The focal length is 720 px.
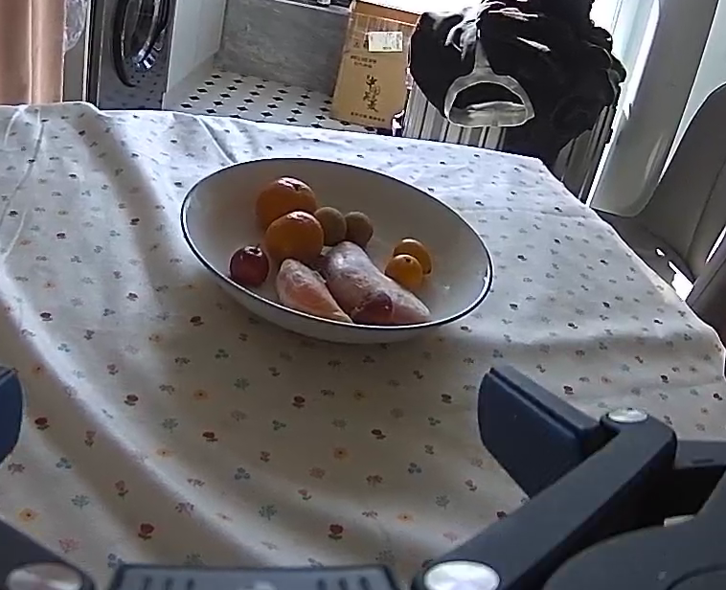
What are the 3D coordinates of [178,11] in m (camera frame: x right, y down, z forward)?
(-0.602, -0.943, 2.183)

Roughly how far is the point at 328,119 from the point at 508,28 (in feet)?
4.626

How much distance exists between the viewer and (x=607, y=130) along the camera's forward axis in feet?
4.694

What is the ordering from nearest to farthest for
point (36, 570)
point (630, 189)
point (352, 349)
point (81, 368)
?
point (36, 570)
point (81, 368)
point (352, 349)
point (630, 189)

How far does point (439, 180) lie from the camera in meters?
0.650

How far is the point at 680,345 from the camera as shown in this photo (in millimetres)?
501

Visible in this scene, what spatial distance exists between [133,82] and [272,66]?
1051mm

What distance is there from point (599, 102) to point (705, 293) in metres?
0.438

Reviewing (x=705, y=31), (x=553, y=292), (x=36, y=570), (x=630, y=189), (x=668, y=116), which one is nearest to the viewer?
(x=36, y=570)

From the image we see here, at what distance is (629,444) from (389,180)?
457mm

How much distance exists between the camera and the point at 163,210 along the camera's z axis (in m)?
0.484

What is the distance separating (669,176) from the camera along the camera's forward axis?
1365 mm

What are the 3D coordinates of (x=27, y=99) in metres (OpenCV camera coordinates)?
(-0.653, -0.376, 1.246)

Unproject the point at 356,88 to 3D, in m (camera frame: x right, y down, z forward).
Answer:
(-0.014, -0.766, 2.589)

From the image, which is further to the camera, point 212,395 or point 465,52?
point 465,52

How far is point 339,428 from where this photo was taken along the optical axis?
367 millimetres

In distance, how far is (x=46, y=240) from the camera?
0.433m

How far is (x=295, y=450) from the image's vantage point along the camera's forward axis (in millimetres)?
348

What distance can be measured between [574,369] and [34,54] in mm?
1221

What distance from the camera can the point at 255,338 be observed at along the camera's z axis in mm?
404

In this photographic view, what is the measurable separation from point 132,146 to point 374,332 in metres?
0.293

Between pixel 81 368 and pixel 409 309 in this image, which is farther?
pixel 409 309

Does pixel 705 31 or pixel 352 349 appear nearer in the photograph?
pixel 352 349
